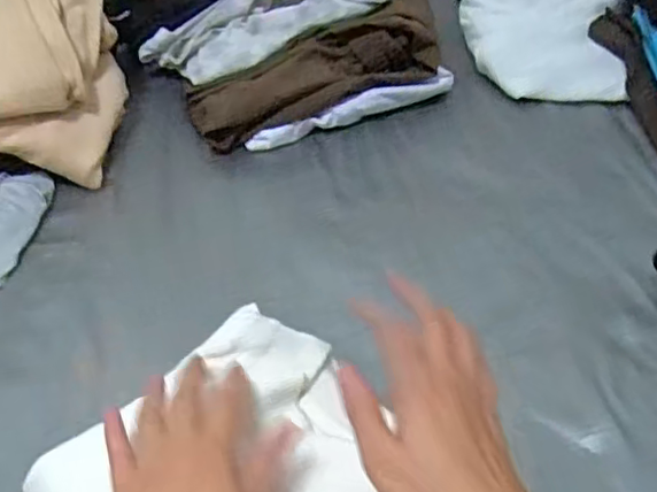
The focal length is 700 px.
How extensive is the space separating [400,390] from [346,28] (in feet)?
1.704

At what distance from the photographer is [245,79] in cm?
76.2

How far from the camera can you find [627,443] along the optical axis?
498mm

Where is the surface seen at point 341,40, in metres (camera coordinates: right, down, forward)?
(0.014, -0.224, 0.769)

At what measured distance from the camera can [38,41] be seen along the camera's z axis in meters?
0.680

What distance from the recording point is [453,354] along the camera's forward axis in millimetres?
388

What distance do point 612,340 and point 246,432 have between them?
31.5 centimetres

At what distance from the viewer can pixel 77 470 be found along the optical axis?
0.453 m

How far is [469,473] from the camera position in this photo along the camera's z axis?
33.8 centimetres

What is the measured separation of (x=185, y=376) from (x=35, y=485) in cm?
12.1

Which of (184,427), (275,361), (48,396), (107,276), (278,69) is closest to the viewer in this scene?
(184,427)

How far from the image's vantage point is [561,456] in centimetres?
49.7

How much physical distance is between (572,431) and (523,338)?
0.282ft

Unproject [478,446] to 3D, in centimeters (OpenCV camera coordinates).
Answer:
(7.4, 9.9, 35.1)

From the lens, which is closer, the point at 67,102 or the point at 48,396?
the point at 48,396

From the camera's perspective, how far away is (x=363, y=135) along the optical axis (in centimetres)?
76.8

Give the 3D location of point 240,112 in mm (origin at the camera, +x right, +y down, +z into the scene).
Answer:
(-94, -143, 751)

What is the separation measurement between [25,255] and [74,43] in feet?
0.727

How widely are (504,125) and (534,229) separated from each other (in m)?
0.162

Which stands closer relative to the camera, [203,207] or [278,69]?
[203,207]

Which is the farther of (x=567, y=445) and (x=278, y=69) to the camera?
(x=278, y=69)

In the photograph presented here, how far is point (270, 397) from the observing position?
479 millimetres

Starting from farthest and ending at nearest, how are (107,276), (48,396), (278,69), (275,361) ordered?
1. (278,69)
2. (107,276)
3. (48,396)
4. (275,361)
